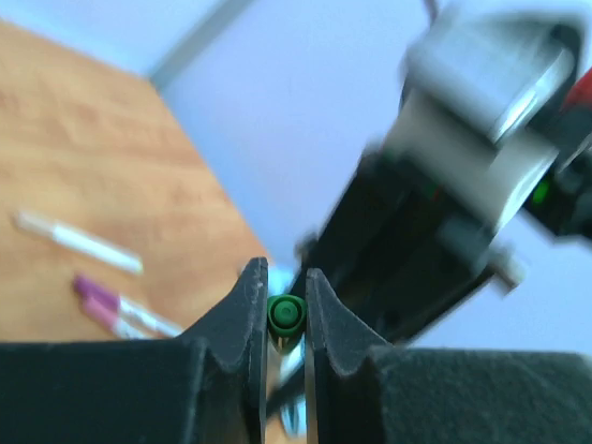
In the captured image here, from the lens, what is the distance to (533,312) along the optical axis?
0.686 m

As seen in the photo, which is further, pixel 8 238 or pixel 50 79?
pixel 50 79

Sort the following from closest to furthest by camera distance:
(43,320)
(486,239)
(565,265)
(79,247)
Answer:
(486,239)
(43,320)
(79,247)
(565,265)

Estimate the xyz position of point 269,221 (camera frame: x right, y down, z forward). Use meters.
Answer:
(-0.050, -0.001, 0.803)

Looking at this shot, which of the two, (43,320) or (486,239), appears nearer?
(486,239)

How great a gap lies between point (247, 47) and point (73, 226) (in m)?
0.538

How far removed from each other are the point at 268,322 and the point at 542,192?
19.3 centimetres

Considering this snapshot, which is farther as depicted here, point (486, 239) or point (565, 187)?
point (565, 187)

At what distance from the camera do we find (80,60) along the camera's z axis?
0.621 meters

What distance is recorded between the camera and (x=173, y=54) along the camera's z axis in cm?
81.8

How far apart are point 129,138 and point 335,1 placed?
1.445 feet

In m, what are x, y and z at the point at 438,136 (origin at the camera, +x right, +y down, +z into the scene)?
(0.057, -0.034, 0.167)

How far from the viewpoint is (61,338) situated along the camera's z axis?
1.013 ft

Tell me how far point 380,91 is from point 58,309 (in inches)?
23.91

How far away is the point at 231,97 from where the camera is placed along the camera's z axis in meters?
0.810

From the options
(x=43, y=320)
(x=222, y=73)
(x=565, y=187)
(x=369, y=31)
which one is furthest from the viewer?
(x=222, y=73)

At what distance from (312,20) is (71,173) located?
0.521 metres

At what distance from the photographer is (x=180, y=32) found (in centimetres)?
79.0

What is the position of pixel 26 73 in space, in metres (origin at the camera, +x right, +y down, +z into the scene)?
(-0.319, -0.176, 0.486)

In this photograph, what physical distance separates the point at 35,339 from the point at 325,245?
239 mm

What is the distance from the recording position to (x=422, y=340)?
2.423 ft

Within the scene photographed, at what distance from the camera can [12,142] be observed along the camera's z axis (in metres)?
0.396

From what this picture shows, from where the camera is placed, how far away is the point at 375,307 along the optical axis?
0.173 metres
